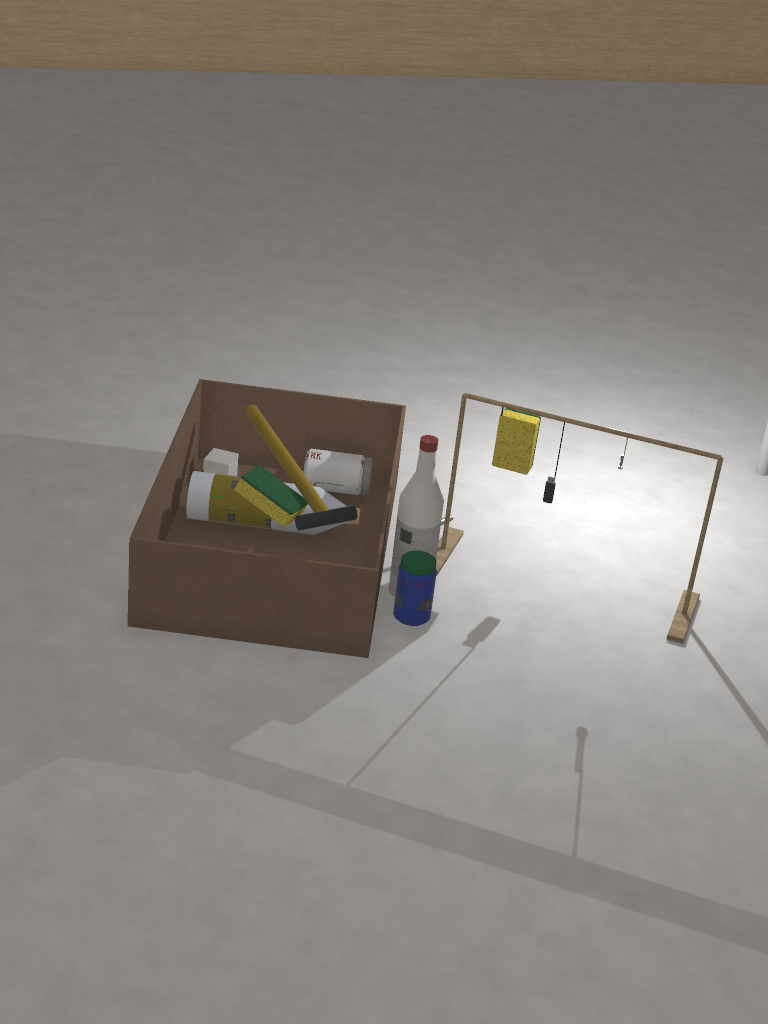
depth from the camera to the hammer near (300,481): 9 ft
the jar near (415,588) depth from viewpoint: 9 ft
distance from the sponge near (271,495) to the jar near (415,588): 1 ft
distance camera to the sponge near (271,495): 9 ft
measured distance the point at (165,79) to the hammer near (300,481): 10 ft
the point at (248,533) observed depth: 9 ft
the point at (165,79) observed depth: 18 ft
